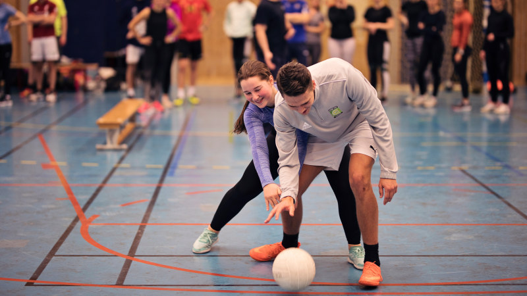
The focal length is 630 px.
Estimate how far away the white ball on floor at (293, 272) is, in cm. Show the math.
Edges: (294, 247), (294, 291)
True size ≈ 22.8 cm
Apparent size = 291 - 247 = 44 px
Distance from the camera = focal length * true size / apparent size = 630 * 22.8 / 44 = 326.5 cm
